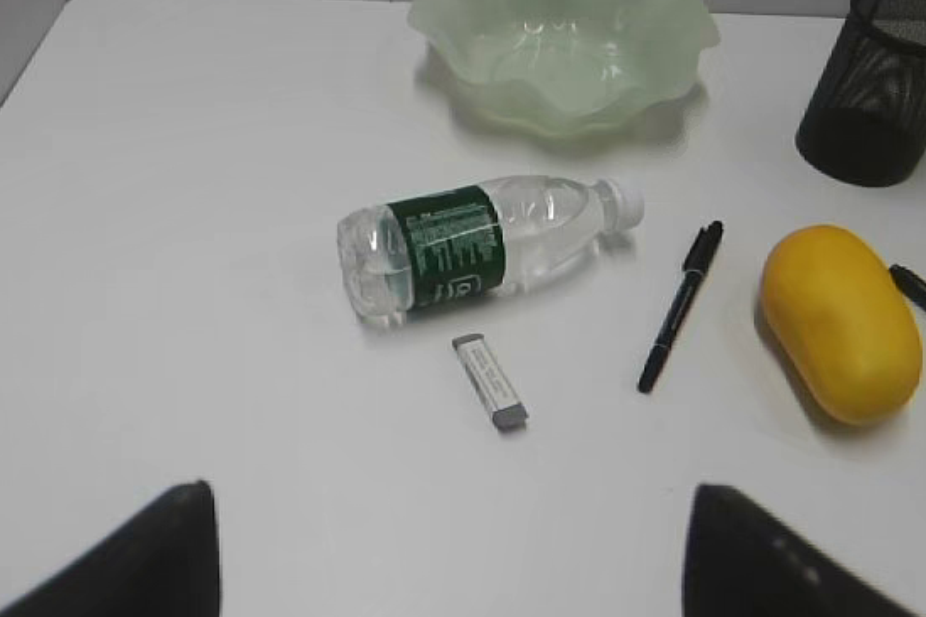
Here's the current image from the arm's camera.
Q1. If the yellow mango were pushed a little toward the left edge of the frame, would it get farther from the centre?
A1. No

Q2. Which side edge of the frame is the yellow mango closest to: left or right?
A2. Right

